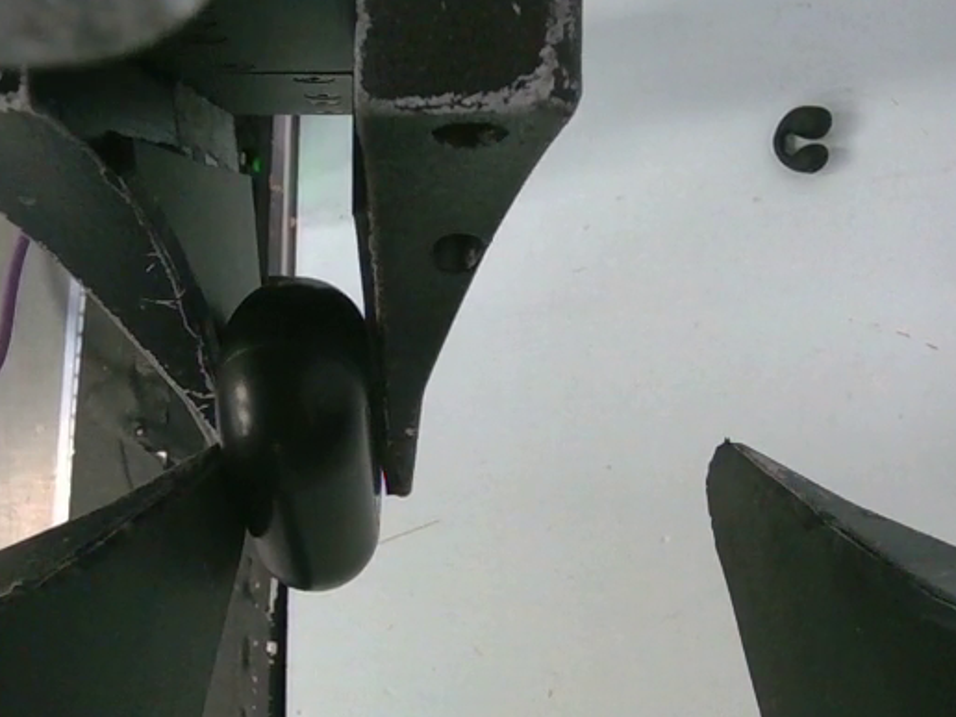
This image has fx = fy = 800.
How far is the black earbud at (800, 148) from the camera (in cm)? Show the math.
Actual size ≈ 2.6 cm
Opposite edges: (799, 171), (803, 106)
Size in the image = √((803 − 799)² + (171 − 106)²) = 65 px
Depth = focal length × actual size ÷ size in the image = 800 × 2.6 ÷ 65 = 32.0 cm
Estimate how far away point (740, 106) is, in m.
0.34
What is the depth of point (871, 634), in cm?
8.8
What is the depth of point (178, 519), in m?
0.11
